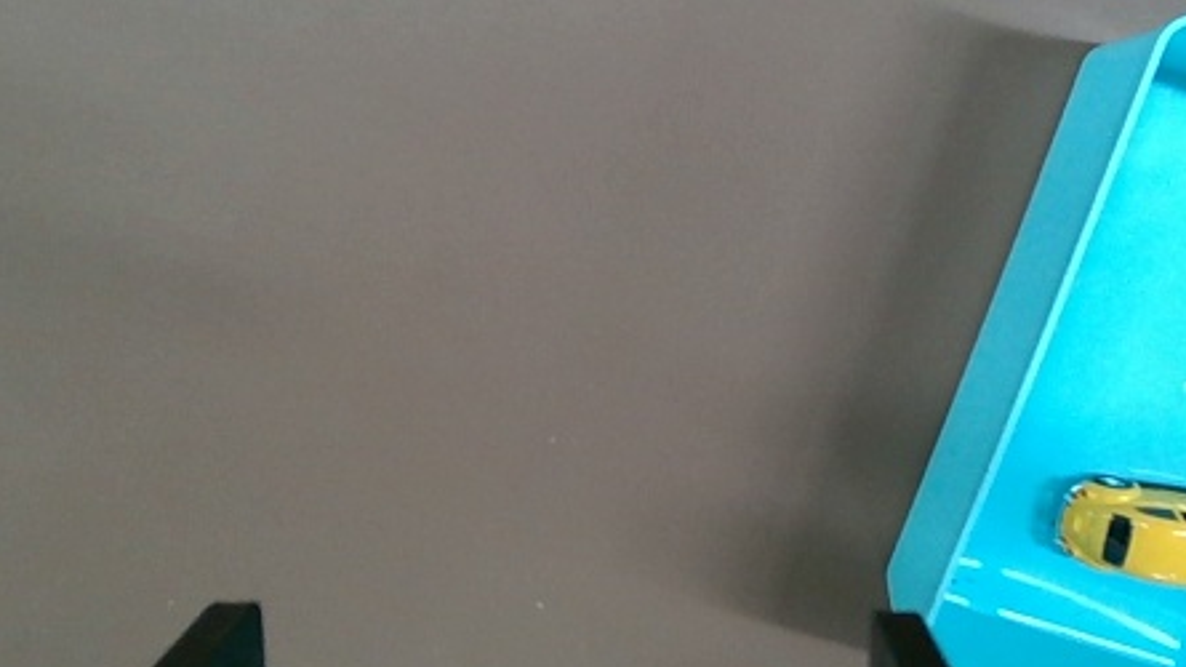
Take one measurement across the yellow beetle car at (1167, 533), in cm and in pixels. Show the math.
Real size ≈ 4.9 cm
Edges: (1161, 583), (1173, 486)
Size in pixels = √((1173 − 1161)² + (583 − 486)²) = 98 px
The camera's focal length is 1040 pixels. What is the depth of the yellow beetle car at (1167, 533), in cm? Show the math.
Distance from the camera = focal length × real size ÷ size in pixels = 1040 × 4.9 ÷ 98 = 52.0 cm
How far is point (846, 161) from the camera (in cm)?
51.4
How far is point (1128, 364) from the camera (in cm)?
52.7
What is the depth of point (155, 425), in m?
0.560
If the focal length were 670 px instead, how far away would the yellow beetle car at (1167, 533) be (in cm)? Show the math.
Distance from the camera = focal length × real size ÷ size in pixels = 670 × 4.9 ÷ 98 = 33.5 cm
